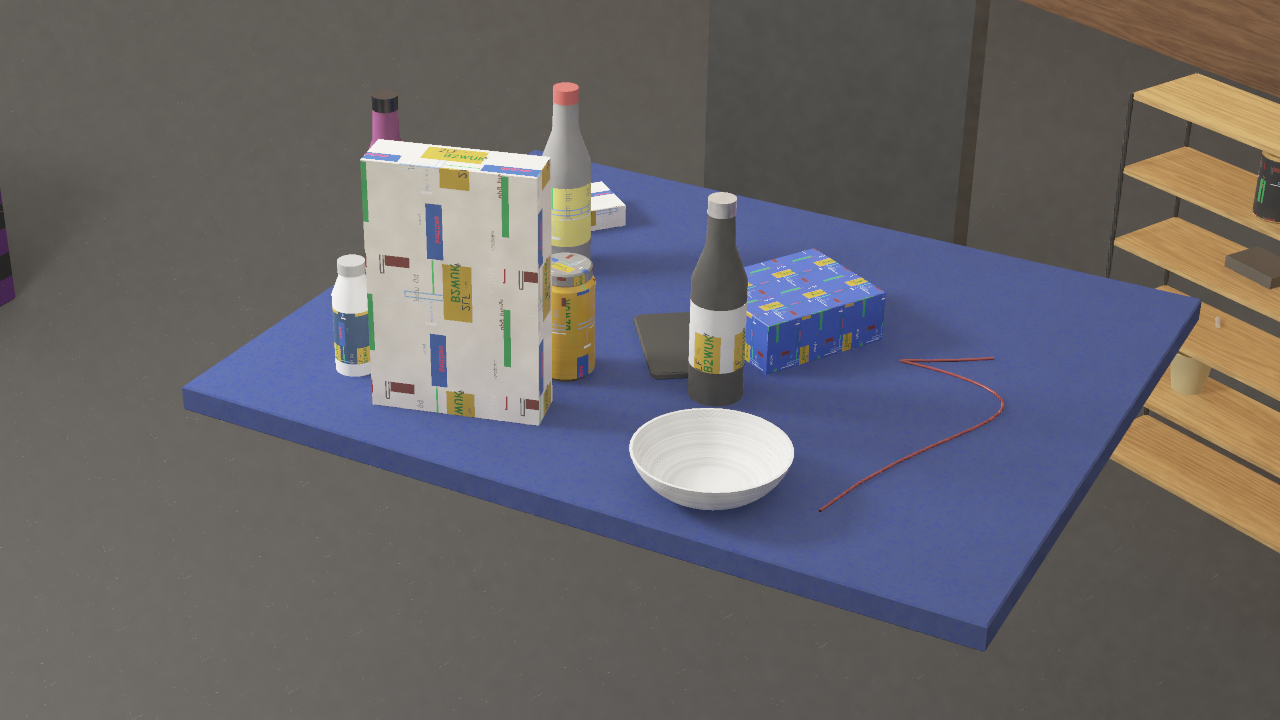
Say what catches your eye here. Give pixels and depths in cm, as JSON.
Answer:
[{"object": "bottle", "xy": [718, 311], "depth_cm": 222.9}]

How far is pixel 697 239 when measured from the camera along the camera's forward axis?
265.2 cm

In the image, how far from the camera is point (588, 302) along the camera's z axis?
2.287m

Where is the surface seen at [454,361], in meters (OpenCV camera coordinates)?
(-0.194, 0.002, 2.226)

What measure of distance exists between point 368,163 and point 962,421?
68.1cm

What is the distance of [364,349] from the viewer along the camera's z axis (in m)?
2.317

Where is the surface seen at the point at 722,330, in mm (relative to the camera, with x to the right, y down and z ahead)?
(87, -31, 2240)

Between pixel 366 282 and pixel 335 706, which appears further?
pixel 335 706

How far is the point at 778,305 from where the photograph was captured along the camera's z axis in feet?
7.747

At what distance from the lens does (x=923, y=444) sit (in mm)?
2220

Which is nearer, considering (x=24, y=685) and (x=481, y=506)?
(x=24, y=685)

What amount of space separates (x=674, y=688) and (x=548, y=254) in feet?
3.832

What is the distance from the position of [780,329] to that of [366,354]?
45.3 cm

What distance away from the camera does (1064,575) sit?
346.2 cm

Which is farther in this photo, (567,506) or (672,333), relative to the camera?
(672,333)

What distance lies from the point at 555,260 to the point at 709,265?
0.592 feet

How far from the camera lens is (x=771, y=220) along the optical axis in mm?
2705

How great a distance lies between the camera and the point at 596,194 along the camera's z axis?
2696 mm
